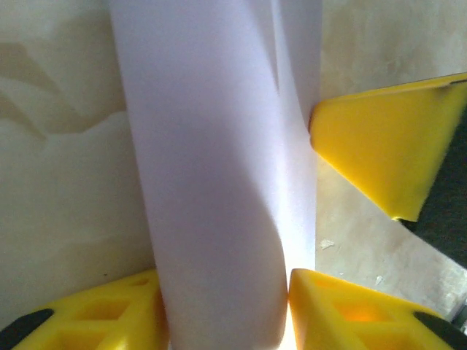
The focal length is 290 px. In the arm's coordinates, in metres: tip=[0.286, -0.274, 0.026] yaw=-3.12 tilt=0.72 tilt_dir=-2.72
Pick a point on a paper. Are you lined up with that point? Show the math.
Paper: pixel (221, 74)
Where the gripper would land if it went straight down: (231, 282)
Error right in the picture ~ -0.014 m
Error up in the picture ~ 0.062 m
Picture right, in the arm's axes = (cos(yaw), sin(yaw)) = (cos(-3.12), sin(-3.12)) = (-1.000, -0.022)
Picture up, in the arm's axes = (-sin(yaw), cos(yaw)) = (0.022, -1.000)
Move = error right * picture right + error up * picture up = -0.014 * (-1.000, -0.022) + 0.062 * (0.022, -1.000) = (0.015, -0.062) m
Goal = tip + move = (0.286, -0.274) + (0.015, -0.062) = (0.301, -0.336) m
Distance to move = sqrt(0.015**2 + (-0.062)**2) = 0.064 m
Lined up (within 0.02 m)? 0.064 >= 0.02, so no
